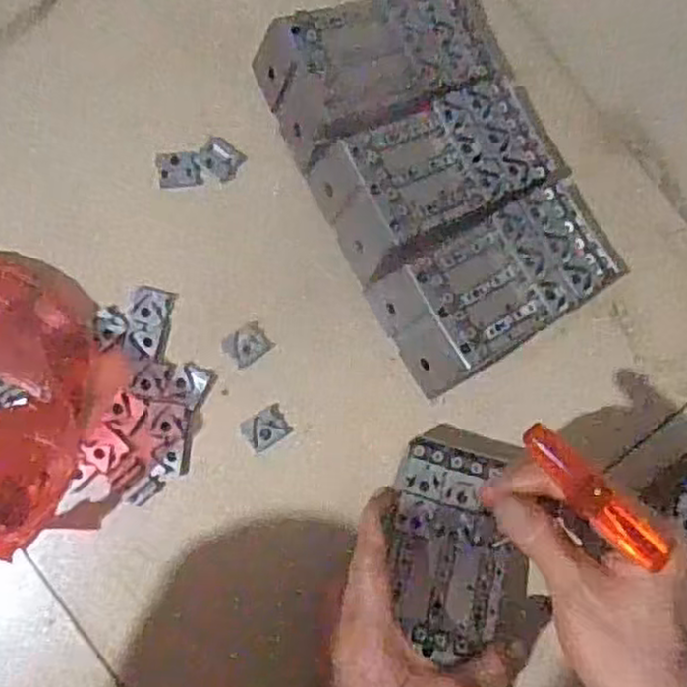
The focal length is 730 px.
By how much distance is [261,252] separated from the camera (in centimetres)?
50.4

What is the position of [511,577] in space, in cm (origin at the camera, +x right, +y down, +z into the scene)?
(10.4, 14.5, 44.7)

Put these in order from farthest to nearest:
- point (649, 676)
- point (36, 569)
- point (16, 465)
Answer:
point (36, 569), point (16, 465), point (649, 676)

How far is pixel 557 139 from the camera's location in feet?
1.71

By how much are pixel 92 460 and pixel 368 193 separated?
250 millimetres

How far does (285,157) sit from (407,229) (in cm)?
11.3

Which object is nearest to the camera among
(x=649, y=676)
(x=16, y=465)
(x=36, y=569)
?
(x=649, y=676)

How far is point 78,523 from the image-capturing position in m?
0.48

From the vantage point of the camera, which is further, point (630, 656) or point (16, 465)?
point (16, 465)

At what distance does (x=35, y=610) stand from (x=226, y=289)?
0.805 ft

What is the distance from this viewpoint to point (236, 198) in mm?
508

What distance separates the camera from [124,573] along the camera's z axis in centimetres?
48.7

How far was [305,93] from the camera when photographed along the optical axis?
466mm

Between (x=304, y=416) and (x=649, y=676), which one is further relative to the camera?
(x=304, y=416)

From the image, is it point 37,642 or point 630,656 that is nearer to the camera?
point 630,656

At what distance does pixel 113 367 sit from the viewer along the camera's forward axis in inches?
19.24

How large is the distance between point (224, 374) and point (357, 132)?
182 millimetres

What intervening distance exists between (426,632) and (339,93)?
0.33m

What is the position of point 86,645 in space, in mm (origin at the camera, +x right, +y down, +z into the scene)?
(-169, 199, 482)

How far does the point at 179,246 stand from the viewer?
505mm

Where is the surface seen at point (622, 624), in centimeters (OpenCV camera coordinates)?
(12.7, 12.8, 32.6)

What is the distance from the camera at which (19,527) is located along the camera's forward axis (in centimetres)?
43.5

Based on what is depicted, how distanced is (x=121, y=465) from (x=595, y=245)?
34.8 centimetres
